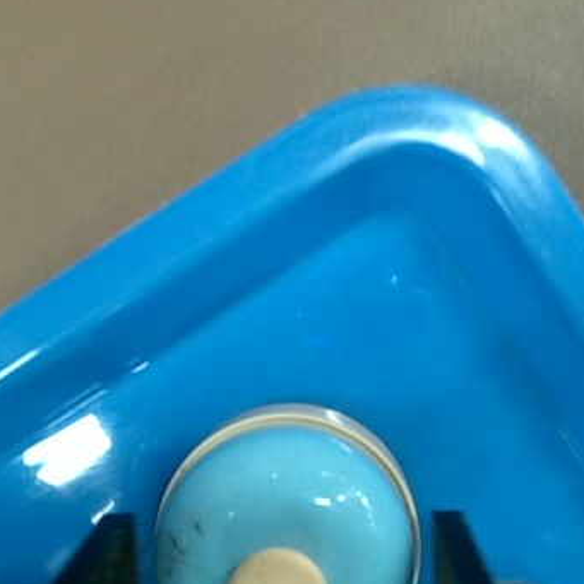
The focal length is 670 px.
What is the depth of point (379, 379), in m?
0.171
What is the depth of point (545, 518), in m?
0.168
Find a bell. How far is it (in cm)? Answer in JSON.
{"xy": [285, 550], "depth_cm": 13.1}
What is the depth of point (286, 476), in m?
0.138
